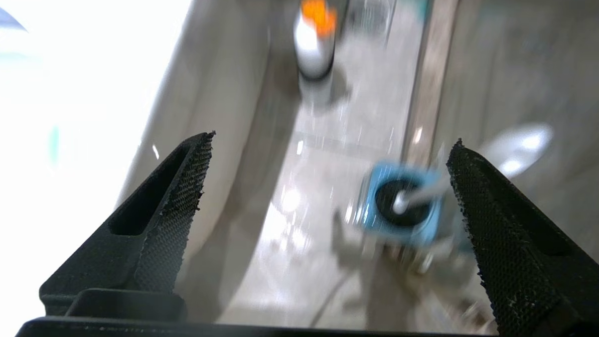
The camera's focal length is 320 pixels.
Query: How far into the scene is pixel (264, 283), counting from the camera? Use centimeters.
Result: about 60.7 centimeters
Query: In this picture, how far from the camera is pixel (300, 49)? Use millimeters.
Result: about 439 millimeters
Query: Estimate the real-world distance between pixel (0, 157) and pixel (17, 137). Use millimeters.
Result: about 30 millimeters
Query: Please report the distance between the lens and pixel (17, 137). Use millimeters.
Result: about 403 millimeters
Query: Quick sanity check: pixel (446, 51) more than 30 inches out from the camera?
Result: no
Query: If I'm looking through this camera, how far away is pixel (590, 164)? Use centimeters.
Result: about 58.9 centimeters
